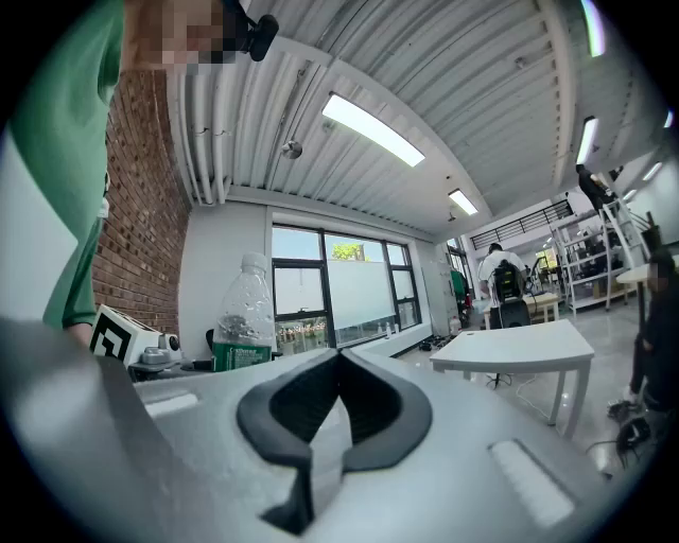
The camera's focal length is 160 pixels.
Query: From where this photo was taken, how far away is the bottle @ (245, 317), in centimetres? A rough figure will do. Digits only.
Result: 14
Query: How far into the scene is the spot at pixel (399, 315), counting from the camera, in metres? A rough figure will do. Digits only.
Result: 3.49
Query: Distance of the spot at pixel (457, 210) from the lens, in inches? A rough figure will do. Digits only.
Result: 127
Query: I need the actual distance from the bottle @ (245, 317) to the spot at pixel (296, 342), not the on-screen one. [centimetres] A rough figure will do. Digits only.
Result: 247
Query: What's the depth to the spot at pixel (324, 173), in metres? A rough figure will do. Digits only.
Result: 2.03
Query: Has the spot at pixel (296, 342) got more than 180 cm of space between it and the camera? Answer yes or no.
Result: yes
